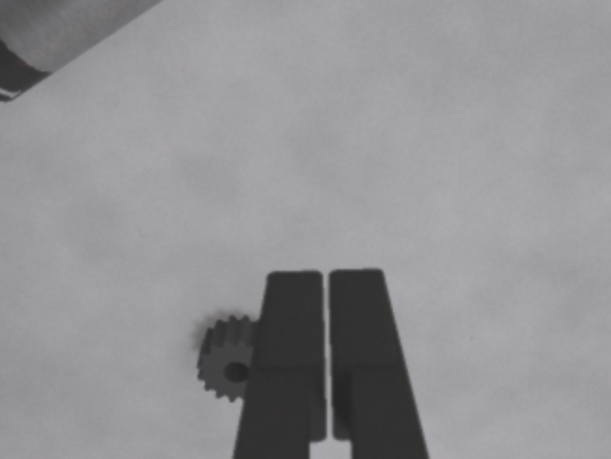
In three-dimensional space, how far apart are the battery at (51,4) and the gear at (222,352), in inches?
4.5 inches.
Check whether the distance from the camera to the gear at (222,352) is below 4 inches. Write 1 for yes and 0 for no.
0
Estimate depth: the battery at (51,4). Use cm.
16.2 centimeters.
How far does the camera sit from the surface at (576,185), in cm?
21.0 centimeters.
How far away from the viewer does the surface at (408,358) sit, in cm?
24.5 centimeters.
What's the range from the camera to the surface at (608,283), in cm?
22.7 centimeters.
